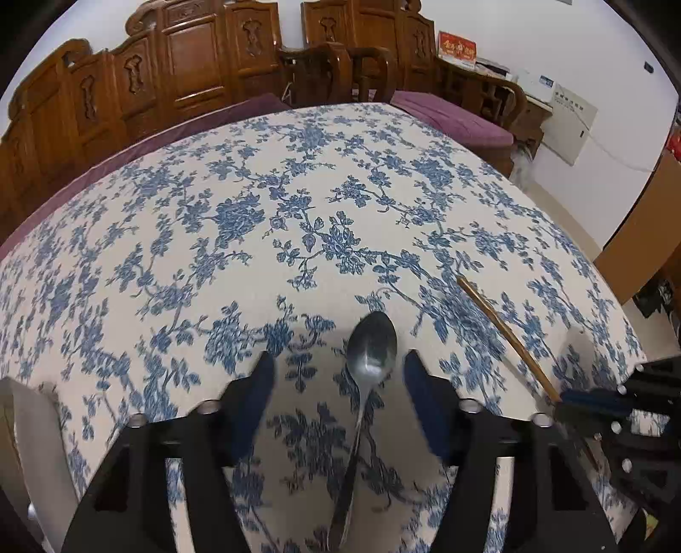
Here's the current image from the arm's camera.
Q: whats closer to the camera the spot at (428, 246) or the spot at (227, 98)
A: spot at (428, 246)
Q: Need to know the nearer one: the spot at (313, 400) or the spot at (181, 278).
A: spot at (313, 400)
Q: what is distance of the spot at (386, 84) to the camera
I need it in cm. Number only.
A: 48.3
Q: From where this photo was taken, how far away is the spot at (282, 463) (cm)? Number only.
A: 11.5
Q: Judge whether the spot at (180, 112) lies more than 50 cm away from the camera.
A: Yes.
Q: Taking depth into account, what's the distance between the spot at (282, 463) and the spot at (227, 98) (cm)? Number only.
A: 110.9
